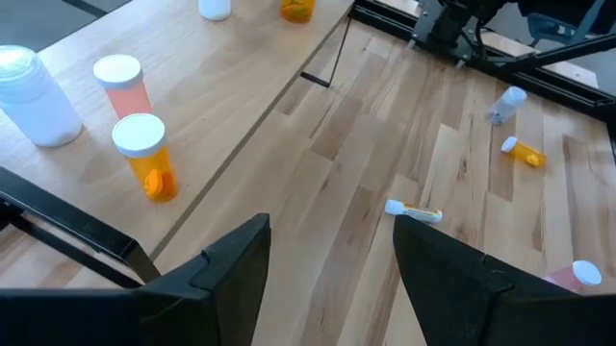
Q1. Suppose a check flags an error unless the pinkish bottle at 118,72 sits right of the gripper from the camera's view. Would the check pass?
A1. no

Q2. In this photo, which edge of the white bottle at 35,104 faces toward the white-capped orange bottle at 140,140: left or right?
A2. right

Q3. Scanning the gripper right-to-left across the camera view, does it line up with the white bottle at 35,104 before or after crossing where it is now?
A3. after

